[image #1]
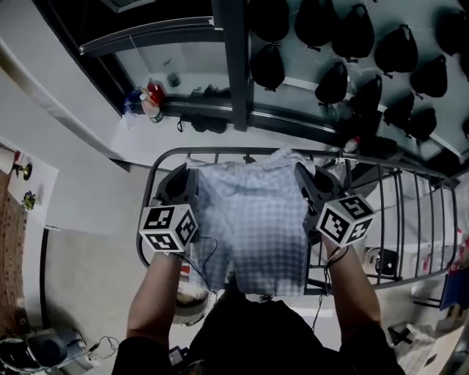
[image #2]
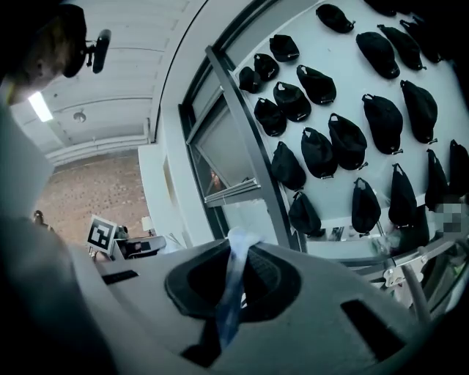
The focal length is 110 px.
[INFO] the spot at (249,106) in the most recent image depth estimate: 63 cm.
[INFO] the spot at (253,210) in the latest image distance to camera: 104 cm.
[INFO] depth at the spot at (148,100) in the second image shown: 126 cm.
